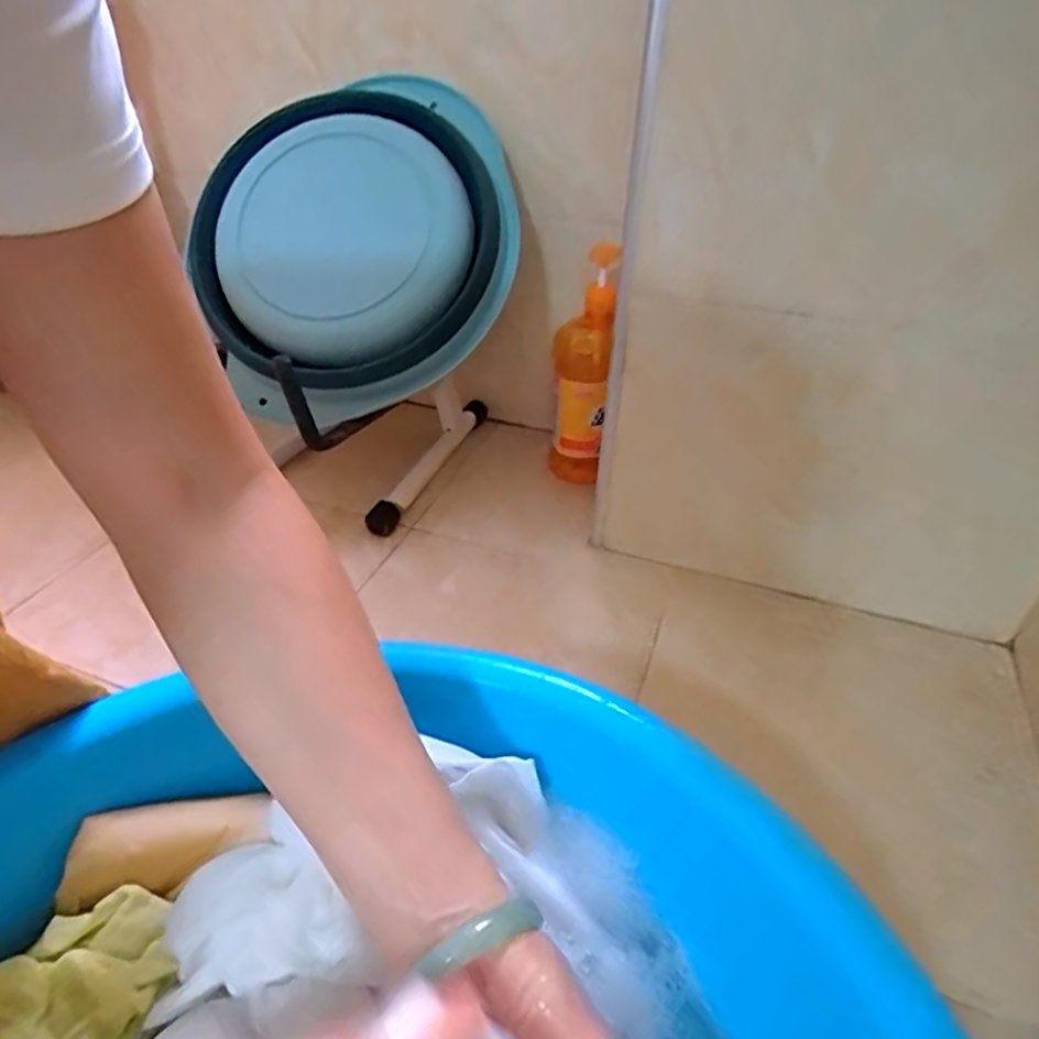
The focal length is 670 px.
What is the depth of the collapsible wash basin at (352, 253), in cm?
73.4
